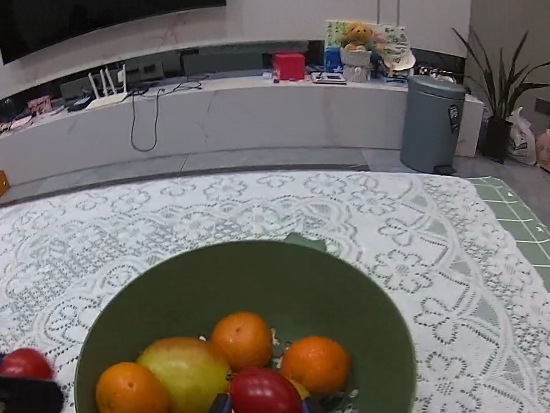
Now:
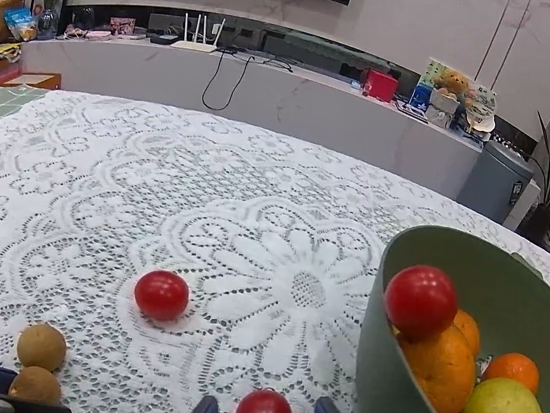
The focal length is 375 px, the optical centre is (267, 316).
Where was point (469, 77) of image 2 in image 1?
[370, 22]
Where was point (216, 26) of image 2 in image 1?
[120, 73]
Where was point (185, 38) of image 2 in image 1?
[97, 96]
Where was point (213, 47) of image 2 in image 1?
[125, 94]
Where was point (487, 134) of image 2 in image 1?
[410, 70]
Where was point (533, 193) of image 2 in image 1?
[477, 109]
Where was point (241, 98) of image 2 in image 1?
[165, 130]
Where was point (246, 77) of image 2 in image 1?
[161, 111]
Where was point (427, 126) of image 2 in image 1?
[346, 87]
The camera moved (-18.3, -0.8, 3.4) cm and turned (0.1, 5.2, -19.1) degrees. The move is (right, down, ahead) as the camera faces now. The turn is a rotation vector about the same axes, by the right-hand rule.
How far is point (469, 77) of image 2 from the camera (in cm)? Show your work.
In image 1: (370, 22)
Lens distortion: too large to triangulate
Depth by eye: about 136.5 cm
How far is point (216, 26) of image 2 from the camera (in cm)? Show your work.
In image 1: (120, 73)
Lens distortion: too large to triangulate
Depth by eye: about 138.8 cm
